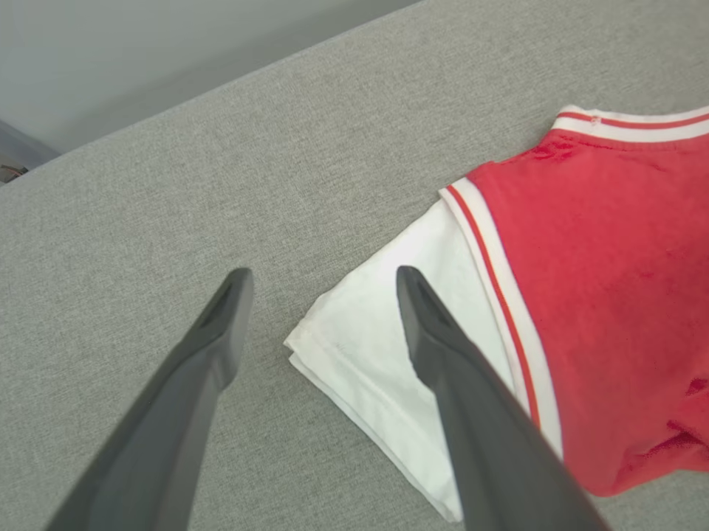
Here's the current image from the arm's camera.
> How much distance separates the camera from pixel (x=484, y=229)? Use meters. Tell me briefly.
The z-distance from the camera to pixel (x=484, y=229) is 0.190m.
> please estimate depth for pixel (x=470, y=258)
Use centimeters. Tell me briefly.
The z-distance from the camera to pixel (x=470, y=258) is 19.0cm.
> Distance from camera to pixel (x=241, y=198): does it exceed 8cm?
Yes.
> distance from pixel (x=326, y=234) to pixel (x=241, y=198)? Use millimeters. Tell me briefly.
In the real scene, pixel (x=326, y=234) and pixel (x=241, y=198) are separated by 54mm, point to point.
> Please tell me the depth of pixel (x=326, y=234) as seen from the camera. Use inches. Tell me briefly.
Pixel (x=326, y=234) is at a depth of 7.9in.
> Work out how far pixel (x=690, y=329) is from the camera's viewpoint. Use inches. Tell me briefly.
The camera sees pixel (x=690, y=329) at a depth of 7.2in.
